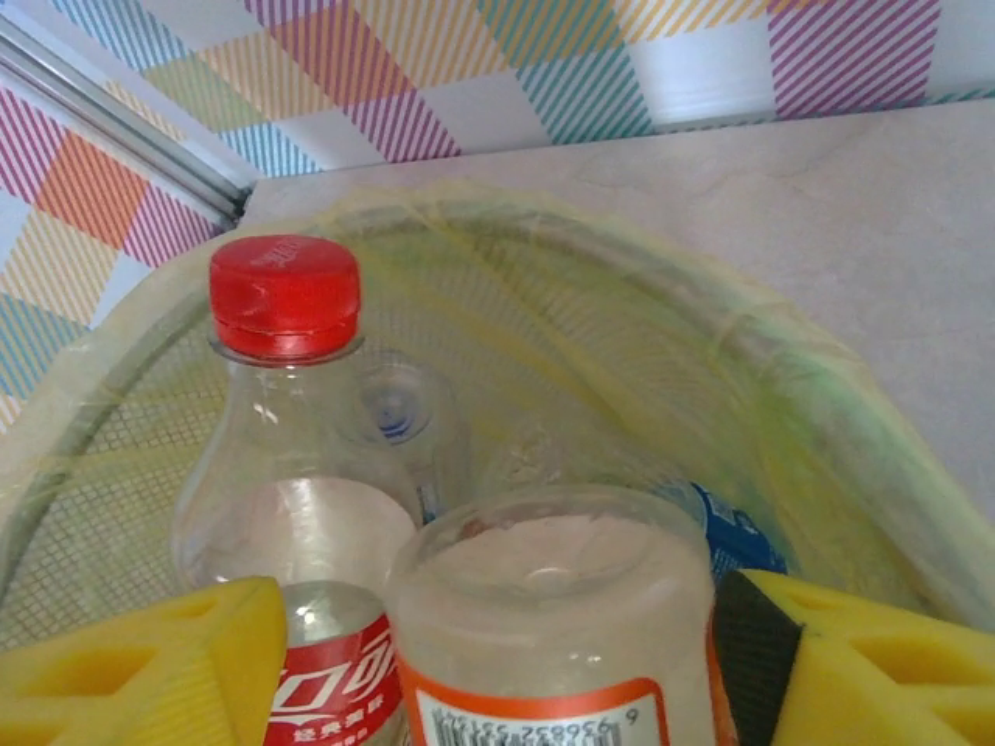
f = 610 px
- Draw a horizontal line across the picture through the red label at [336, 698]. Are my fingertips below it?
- No.
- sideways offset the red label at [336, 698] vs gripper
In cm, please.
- It's 3.8 centimetres left.
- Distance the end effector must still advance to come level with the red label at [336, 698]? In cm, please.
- Close to 2.8 centimetres.
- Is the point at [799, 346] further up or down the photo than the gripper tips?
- The point at [799, 346] is further up in the photo.
